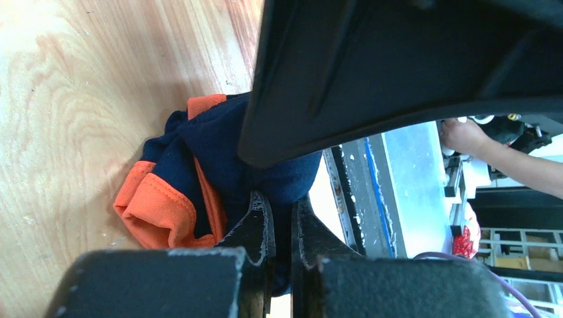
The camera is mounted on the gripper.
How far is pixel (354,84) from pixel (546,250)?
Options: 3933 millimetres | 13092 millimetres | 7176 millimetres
7176 millimetres
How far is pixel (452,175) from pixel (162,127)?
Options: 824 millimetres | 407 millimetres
824 millimetres
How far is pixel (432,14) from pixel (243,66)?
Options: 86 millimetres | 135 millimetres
135 millimetres
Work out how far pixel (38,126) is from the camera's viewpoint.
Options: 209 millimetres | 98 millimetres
98 millimetres
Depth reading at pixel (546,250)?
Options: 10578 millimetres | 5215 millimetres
5215 millimetres
